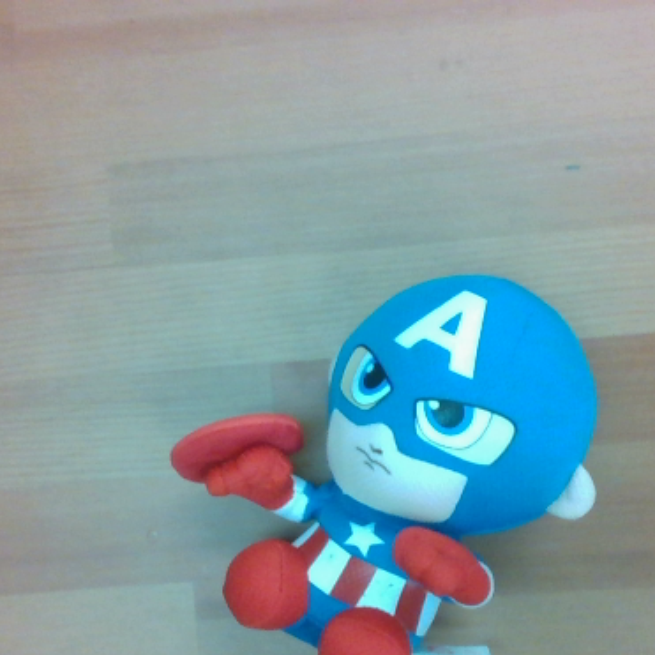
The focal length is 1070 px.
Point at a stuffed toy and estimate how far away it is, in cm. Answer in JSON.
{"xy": [463, 401], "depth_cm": 34.5}
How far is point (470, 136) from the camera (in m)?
0.429
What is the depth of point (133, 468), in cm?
43.8
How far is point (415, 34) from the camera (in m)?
0.431
